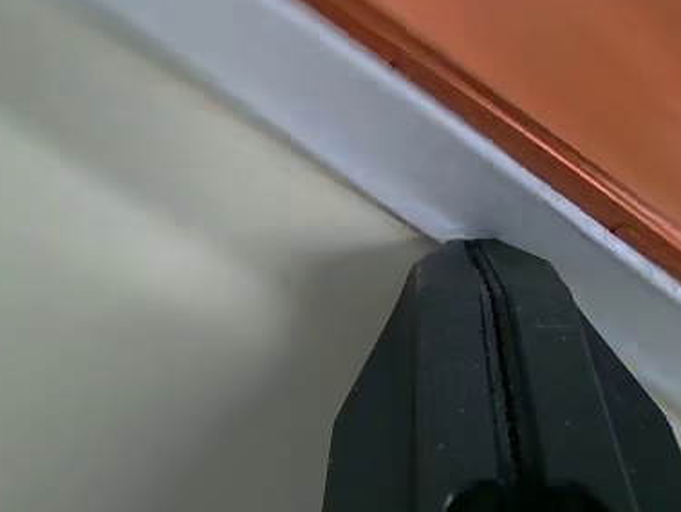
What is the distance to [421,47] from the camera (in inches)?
3.44

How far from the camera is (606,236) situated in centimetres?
8.8

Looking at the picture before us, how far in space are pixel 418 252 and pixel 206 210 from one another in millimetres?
29

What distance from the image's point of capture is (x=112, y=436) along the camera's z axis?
0.080 meters

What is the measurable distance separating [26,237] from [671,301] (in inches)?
3.12

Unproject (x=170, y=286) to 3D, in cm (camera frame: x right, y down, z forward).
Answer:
(-2.0, 0.4, 8.9)

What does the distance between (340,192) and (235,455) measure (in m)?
0.037

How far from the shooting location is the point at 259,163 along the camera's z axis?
0.096 metres

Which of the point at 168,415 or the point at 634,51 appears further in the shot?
the point at 634,51

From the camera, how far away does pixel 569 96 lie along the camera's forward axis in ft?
0.314

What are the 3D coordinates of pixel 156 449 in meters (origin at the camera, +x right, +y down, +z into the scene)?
(-0.020, 0.021, 0.081)

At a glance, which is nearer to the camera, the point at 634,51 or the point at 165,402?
the point at 165,402

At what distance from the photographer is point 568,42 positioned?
102 mm

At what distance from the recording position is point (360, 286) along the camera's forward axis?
9.5cm

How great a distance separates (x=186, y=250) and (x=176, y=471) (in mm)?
26

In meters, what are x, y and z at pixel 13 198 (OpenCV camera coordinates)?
(-0.038, -0.007, 0.086)

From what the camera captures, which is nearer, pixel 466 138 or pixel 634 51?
pixel 466 138

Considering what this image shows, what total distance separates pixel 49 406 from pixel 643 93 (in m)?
0.092

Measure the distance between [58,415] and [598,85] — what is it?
8.2 cm

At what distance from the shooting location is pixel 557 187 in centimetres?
9.2

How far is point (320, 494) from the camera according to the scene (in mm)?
85
